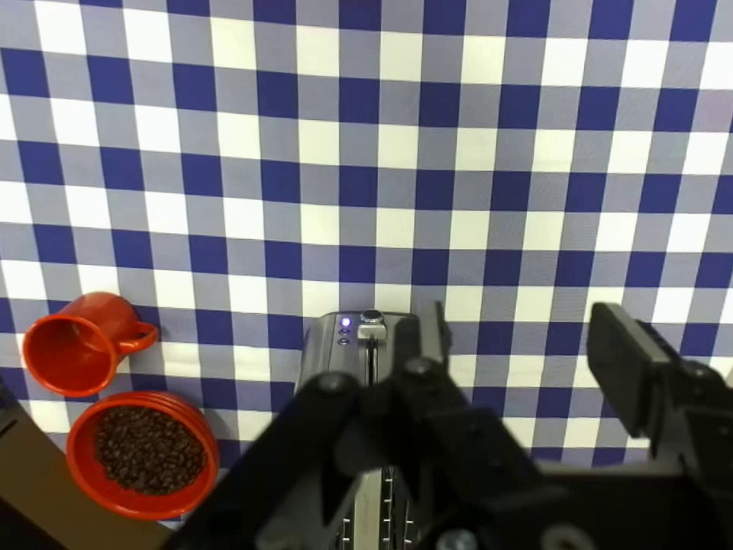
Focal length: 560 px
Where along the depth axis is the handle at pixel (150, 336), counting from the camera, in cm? 62cm
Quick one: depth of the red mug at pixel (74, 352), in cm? 64cm
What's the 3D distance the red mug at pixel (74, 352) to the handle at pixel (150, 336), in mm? 91mm
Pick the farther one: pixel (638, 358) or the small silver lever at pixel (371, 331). the small silver lever at pixel (371, 331)
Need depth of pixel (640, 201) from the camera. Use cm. 58cm
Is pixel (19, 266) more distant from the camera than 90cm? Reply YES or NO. NO
